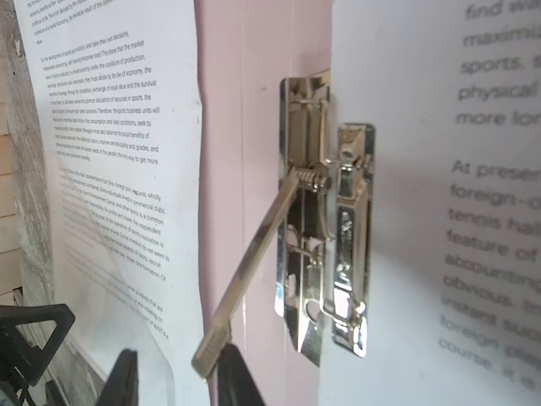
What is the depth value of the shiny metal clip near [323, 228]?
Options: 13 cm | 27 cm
13 cm
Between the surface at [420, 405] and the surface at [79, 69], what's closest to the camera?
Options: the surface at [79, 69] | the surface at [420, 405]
the surface at [420, 405]
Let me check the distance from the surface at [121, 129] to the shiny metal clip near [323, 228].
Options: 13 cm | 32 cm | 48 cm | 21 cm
13 cm
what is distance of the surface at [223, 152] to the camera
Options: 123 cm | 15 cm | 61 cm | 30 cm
15 cm
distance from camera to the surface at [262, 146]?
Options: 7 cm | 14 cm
14 cm
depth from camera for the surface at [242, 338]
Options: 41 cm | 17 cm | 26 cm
17 cm
